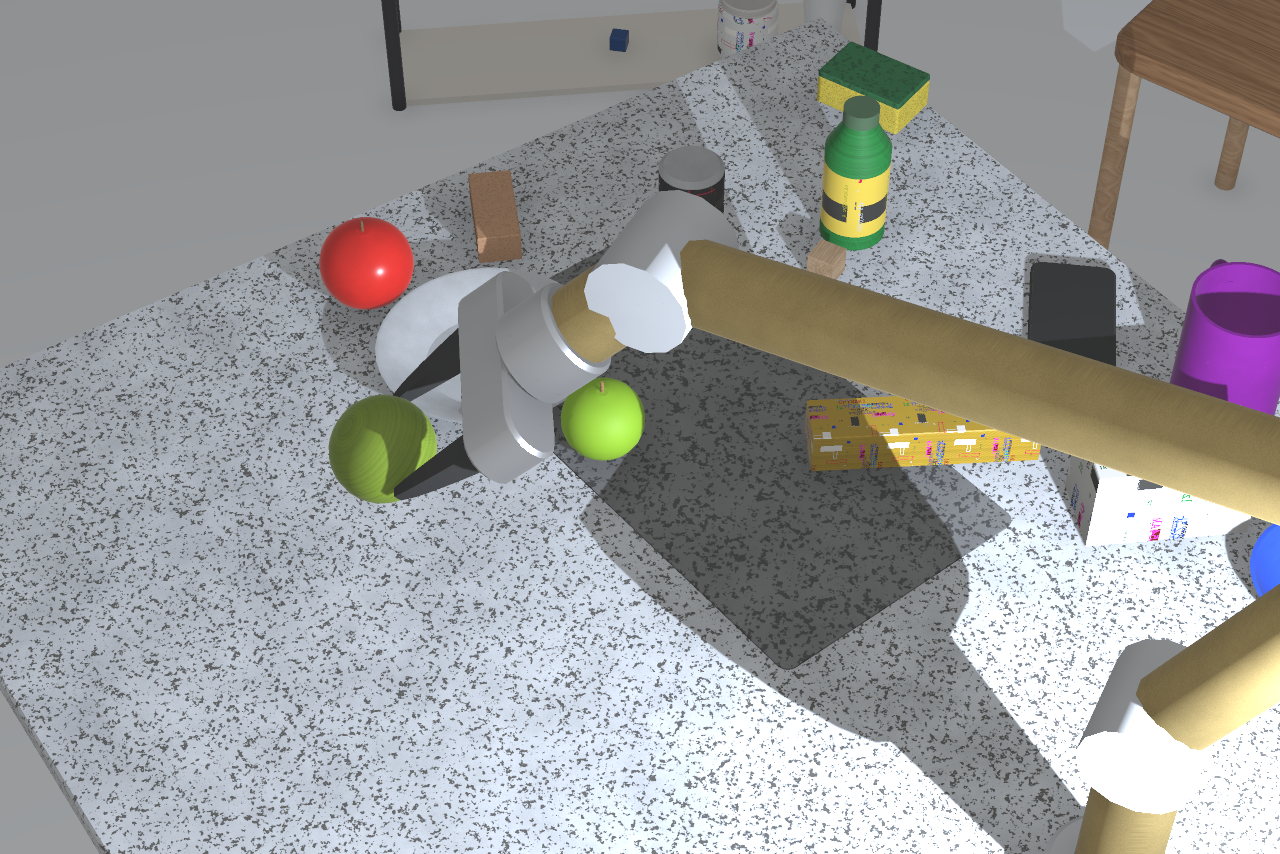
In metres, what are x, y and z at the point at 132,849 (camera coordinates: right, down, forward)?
(-0.341, 0.284, 1.521)

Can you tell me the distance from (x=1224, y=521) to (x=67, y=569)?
86.6cm

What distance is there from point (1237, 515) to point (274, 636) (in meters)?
0.72

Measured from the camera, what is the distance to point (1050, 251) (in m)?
1.93

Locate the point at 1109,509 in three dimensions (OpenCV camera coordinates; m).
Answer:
(0.347, 0.061, 1.672)

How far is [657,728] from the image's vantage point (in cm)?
158.8

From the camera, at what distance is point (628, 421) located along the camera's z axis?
67.94 inches

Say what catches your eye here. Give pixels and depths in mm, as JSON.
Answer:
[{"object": "box", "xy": [495, 216], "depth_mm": 1921}, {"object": "block", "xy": [827, 259], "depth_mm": 1888}]

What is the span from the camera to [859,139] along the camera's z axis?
6.095 ft

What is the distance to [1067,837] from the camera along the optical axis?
4.867ft

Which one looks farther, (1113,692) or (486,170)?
(486,170)

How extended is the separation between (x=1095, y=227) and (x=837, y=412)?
43.88 inches

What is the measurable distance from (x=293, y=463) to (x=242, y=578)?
0.390 feet

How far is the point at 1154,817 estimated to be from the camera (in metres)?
1.38

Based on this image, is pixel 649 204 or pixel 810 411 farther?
pixel 810 411

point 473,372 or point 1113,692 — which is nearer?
point 1113,692

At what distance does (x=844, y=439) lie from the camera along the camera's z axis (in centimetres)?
172.9

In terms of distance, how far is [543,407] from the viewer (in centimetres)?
145.7
